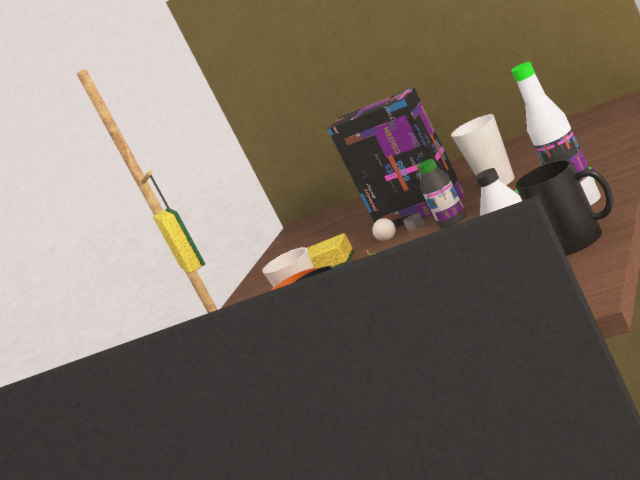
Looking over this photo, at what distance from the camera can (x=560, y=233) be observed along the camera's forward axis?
1.765 m

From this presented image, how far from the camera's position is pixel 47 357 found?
17.724 feet

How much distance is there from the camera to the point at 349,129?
2235 mm

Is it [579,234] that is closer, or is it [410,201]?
[579,234]

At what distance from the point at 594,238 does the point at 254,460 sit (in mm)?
574

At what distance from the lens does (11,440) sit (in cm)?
165.9

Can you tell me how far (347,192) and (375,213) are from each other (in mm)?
338

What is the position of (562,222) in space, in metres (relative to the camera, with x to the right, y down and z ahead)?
(0.333, -0.024, 1.758)

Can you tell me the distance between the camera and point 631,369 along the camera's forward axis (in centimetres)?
259.9

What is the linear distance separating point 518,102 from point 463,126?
243mm

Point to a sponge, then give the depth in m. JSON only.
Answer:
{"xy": [179, 240], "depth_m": 1.740}

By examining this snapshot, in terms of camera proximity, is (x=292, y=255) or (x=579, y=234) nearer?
(x=579, y=234)

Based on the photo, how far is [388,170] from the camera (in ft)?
7.358

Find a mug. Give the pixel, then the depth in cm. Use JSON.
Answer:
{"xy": [566, 202], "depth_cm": 175.1}

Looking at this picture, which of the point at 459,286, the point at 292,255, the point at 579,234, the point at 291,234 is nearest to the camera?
the point at 459,286

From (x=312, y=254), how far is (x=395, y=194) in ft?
0.597

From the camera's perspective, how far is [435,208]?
213.9 cm

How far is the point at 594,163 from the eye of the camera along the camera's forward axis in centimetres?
209.0

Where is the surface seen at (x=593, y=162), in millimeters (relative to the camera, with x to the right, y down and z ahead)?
(448, -127, 2097)
